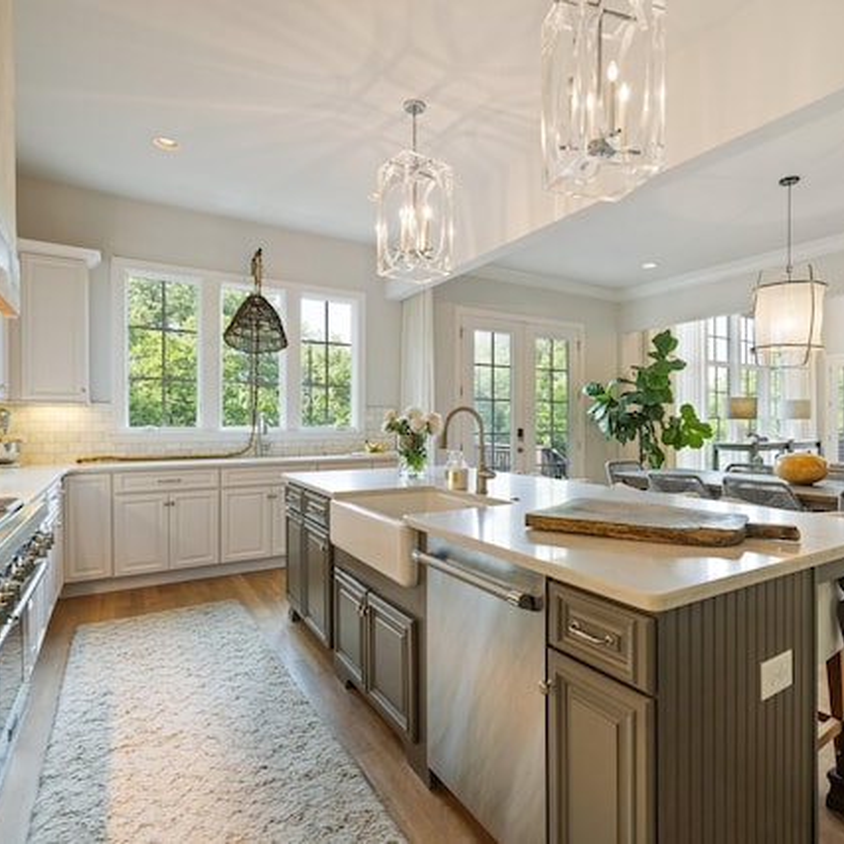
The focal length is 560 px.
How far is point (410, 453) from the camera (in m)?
3.15
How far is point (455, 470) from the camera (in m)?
2.69
